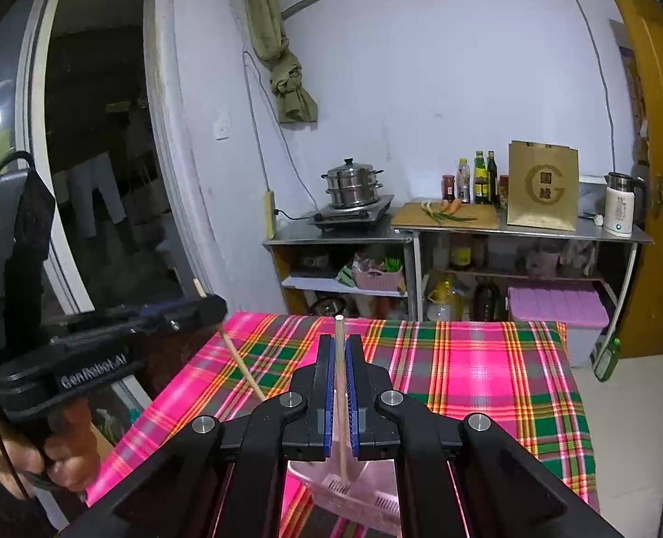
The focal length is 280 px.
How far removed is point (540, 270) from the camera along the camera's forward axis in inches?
44.16

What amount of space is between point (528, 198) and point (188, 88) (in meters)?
1.420

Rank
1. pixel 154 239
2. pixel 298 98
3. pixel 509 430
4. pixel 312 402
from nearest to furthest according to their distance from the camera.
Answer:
pixel 312 402
pixel 509 430
pixel 298 98
pixel 154 239

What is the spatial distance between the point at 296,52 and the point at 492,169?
1299 mm

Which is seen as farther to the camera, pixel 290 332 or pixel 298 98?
pixel 298 98

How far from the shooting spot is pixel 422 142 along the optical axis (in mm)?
1295

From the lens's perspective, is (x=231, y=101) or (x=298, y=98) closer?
(x=231, y=101)

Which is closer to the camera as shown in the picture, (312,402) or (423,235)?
(312,402)

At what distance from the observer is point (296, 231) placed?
1.416 meters

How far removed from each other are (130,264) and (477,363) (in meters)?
3.311

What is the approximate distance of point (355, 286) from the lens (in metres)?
1.336

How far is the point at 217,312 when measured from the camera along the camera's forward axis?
0.162 m

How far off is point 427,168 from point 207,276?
4.000 feet

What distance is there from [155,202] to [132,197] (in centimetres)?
29.7

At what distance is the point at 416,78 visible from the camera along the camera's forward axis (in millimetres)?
1147

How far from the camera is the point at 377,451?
0.065 meters

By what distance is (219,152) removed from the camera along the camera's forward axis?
1.108 metres

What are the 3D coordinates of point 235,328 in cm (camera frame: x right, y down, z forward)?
(-24.5, 15.1, 68.1)

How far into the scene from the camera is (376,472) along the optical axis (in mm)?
233

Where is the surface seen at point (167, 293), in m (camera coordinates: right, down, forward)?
(-1.751, 0.252, 2.637)

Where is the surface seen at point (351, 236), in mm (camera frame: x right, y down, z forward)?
(84, -137, 1183)

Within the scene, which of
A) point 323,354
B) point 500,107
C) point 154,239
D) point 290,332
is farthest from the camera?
point 154,239

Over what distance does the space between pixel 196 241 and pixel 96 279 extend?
2193 millimetres
